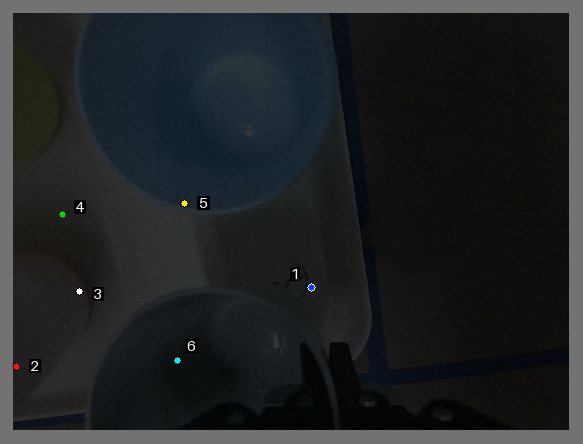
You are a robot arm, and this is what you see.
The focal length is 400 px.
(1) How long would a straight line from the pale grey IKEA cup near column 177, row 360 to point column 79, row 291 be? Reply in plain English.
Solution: ~7.0 centimetres
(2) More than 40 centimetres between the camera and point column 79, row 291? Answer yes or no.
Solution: No
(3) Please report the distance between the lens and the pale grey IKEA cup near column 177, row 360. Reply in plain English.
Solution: 17.9 centimetres or so.
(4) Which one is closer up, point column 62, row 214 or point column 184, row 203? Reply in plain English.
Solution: Point column 184, row 203 is in front.
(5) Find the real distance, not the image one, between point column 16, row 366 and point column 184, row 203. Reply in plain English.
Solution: Close to 9.3 centimetres.
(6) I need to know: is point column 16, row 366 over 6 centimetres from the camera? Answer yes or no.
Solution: Yes
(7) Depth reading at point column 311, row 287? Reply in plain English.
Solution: I'd estimate 21.6 centimetres.
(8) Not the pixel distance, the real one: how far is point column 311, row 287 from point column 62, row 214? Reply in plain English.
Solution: Estimated: 13.6 centimetres.
